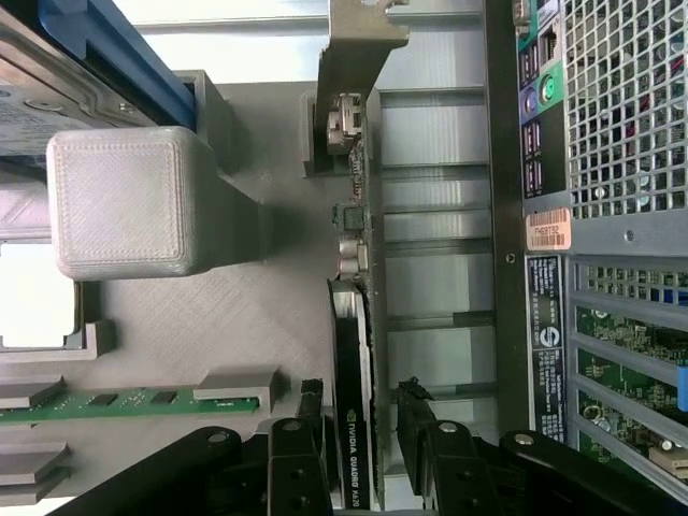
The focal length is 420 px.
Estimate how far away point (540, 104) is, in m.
0.188
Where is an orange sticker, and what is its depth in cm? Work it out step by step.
Position in the image: (548, 228)
Endpoints: (547, 212), (549, 249)
Size in pixels = sqrt((549 - 547)**2 + (249 - 212)**2) = 37 px
Physical size ~ 1.7 cm
Distance = focal length * physical size / size in pixels = 420 * 1.7 / 37 = 19.3 cm
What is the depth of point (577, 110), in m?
0.162
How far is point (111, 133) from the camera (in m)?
0.077
